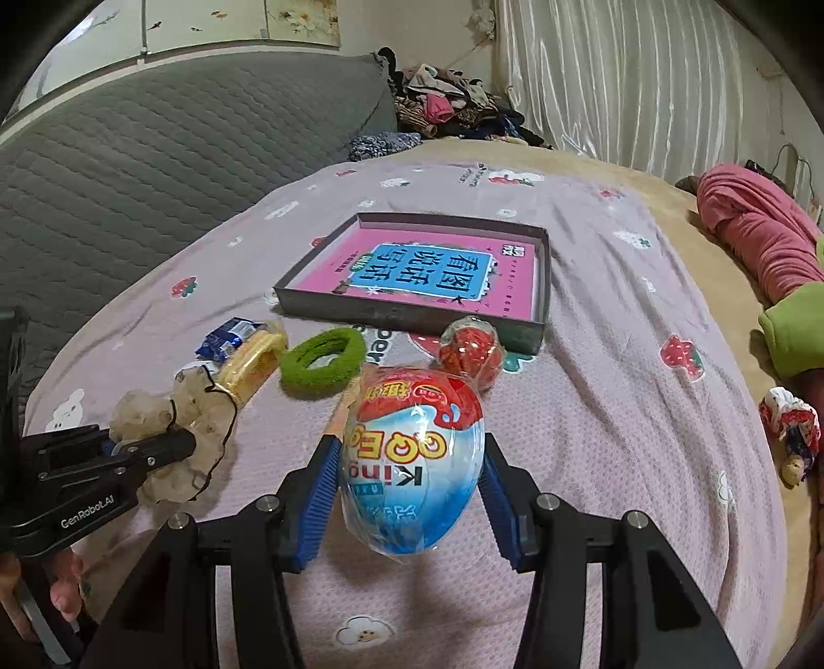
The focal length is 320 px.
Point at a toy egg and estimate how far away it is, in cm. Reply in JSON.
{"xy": [413, 440], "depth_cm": 9.3}
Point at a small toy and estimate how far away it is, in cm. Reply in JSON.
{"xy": [470, 351], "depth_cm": 21.9}
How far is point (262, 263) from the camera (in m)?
0.45
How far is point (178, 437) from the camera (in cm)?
15.1
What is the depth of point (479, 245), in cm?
42.9
